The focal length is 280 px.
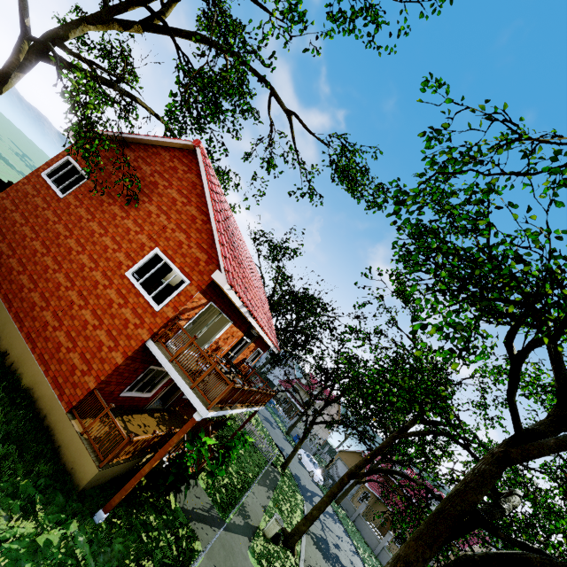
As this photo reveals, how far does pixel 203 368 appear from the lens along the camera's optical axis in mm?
8523

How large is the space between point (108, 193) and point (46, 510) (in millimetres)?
10205

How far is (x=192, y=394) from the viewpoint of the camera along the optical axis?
818cm

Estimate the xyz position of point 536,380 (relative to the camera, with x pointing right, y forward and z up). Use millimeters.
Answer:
(8092, 9070, -3104)

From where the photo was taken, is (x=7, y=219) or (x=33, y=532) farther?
(x=7, y=219)

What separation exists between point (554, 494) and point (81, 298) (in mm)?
21392

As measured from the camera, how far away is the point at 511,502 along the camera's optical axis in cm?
632

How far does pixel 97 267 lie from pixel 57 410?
15.3ft

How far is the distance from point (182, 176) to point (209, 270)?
4473 millimetres

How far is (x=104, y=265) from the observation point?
10078 millimetres

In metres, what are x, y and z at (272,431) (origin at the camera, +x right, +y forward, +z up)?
(-1.37, 35.19, -18.42)

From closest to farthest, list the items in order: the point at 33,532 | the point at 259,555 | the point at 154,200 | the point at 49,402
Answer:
the point at 33,532, the point at 49,402, the point at 154,200, the point at 259,555

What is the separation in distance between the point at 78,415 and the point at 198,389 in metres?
3.56

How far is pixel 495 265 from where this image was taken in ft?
17.4

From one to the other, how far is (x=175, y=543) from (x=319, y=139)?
1663 centimetres

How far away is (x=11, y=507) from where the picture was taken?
604cm

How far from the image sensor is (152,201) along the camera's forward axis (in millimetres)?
10984

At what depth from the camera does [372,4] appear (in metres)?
8.41

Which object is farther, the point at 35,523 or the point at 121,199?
the point at 121,199

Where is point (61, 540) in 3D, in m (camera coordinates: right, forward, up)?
(-4.94, 6.31, -5.73)

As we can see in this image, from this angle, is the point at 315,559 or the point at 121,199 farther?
the point at 315,559

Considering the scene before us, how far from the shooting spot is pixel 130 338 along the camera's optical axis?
8.92 m

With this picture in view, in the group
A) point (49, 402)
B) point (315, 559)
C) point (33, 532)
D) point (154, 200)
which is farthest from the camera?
point (315, 559)
